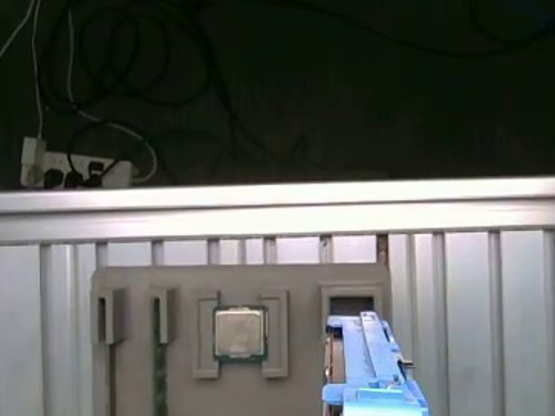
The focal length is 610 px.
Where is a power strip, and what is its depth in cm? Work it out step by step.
Pixel: (45, 170)
Edge pixels: (22, 163), (132, 163)
Size in the image = 132 - 22 = 110 px
Actual size: about 21.9 cm
Distance = focal length * actual size / size in the image = 610 * 21.9 / 110 = 121.4 cm
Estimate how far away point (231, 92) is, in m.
1.281
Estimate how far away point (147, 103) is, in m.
1.281
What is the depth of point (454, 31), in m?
1.287
